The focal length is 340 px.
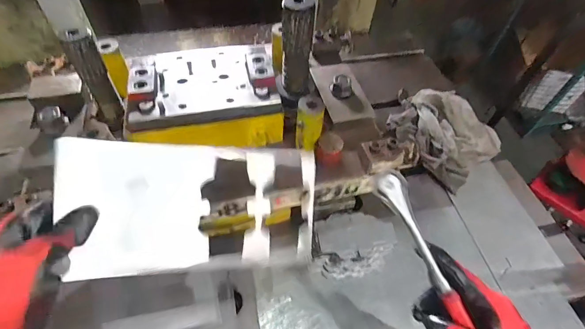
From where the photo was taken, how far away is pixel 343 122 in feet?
1.930

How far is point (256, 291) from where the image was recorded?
555 mm

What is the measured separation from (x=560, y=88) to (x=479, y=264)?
2036 millimetres

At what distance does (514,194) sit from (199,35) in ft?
4.018

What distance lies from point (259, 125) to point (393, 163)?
0.716ft

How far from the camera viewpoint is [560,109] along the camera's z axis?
2185 mm

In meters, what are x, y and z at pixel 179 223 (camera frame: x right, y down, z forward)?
(-0.111, 0.058, 0.337)

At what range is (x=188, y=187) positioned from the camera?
1.105 feet

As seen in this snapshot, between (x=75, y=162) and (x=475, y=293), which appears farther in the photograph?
(x=475, y=293)

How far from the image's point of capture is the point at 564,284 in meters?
0.590

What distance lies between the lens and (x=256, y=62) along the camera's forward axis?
56.9 cm

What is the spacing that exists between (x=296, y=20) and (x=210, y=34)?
1.035 metres

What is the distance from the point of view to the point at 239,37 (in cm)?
140.8

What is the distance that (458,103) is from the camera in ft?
2.593

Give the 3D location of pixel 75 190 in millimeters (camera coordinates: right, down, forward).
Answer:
(-184, 22, 291)

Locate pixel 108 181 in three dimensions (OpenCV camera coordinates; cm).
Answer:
(-16.4, 1.6, 30.7)

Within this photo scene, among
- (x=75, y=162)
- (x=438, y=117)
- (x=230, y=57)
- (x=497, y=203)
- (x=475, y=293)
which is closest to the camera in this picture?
(x=75, y=162)

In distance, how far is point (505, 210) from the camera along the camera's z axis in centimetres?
68.8

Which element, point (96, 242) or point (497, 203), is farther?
point (497, 203)

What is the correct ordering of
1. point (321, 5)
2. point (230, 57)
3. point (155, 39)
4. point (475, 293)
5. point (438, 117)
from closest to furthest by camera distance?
1. point (475, 293)
2. point (230, 57)
3. point (438, 117)
4. point (321, 5)
5. point (155, 39)

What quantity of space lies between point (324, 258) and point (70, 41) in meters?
0.481

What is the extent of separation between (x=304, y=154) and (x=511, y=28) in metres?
2.524

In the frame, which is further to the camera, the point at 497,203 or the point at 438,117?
the point at 438,117
